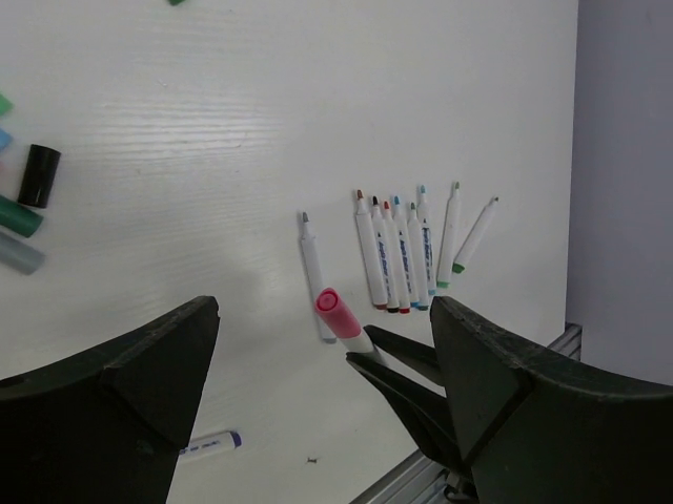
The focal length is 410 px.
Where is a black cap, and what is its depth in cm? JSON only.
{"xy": [43, 158], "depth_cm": 20.0}
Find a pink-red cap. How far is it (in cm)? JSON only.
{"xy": [332, 310], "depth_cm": 17.1}
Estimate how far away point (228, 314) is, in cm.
28.4
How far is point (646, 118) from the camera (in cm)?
57.8
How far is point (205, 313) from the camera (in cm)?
13.8
